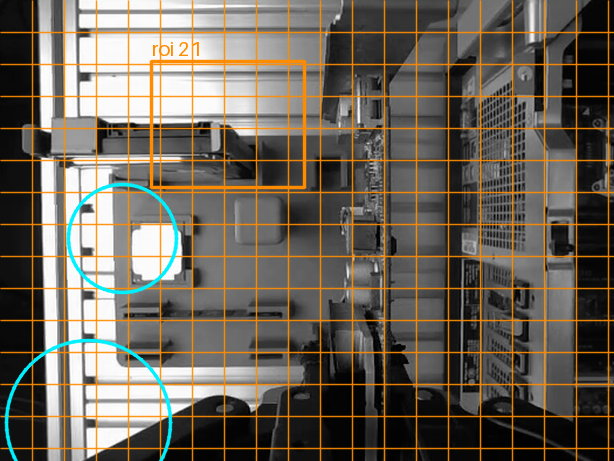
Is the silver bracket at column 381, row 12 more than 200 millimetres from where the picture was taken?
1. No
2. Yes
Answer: 1.
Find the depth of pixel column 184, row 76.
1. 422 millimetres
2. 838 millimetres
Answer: 1.
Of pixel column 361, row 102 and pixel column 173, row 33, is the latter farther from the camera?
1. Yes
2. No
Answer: 1.
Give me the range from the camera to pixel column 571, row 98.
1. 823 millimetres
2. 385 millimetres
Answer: 2.
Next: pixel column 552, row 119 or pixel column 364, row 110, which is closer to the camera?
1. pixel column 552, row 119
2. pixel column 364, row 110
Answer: 2.
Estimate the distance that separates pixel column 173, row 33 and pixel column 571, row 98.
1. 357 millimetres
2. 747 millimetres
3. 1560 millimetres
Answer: 1.
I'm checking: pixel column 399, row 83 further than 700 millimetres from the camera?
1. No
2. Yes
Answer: 1.
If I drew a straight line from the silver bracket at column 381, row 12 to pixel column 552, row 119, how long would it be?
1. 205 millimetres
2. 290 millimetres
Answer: 1.
